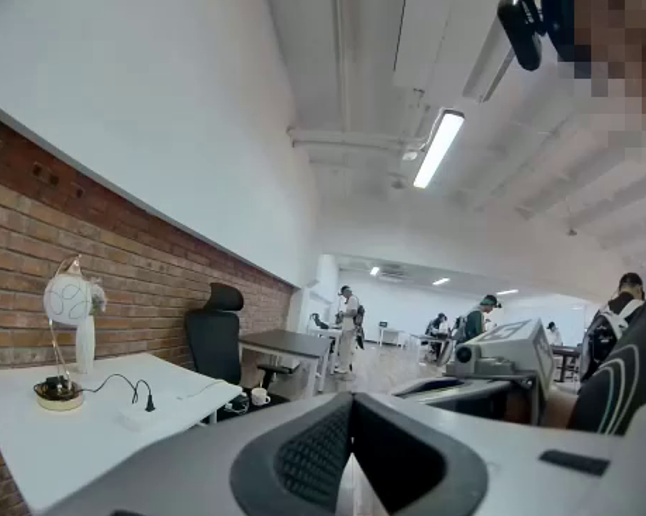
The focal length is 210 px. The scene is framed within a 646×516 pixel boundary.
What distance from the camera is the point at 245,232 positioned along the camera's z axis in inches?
63.96

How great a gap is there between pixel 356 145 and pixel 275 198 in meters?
0.979

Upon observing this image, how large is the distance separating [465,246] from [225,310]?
366.4 cm

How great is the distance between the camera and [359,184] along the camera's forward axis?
10.900 feet

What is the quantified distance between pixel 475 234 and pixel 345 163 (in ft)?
8.347

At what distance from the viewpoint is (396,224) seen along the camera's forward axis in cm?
347.1

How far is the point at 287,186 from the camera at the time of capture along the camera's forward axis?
2310 millimetres

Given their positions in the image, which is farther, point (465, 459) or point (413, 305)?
point (413, 305)

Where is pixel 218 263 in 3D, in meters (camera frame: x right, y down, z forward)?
(-0.774, 0.029, 1.532)

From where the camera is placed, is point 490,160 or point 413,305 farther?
point 413,305

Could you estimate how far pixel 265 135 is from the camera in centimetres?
163.4

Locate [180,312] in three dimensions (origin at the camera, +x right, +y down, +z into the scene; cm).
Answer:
(-87.7, 31.0, 117.1)

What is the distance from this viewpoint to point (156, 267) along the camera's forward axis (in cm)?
98.9

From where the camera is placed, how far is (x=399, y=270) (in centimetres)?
497.5

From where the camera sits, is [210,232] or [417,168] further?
[417,168]

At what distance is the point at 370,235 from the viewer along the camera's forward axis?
11.509 ft

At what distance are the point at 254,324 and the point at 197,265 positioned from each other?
1120 mm

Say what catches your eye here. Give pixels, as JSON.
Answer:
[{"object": "small pale block", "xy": [134, 421]}]
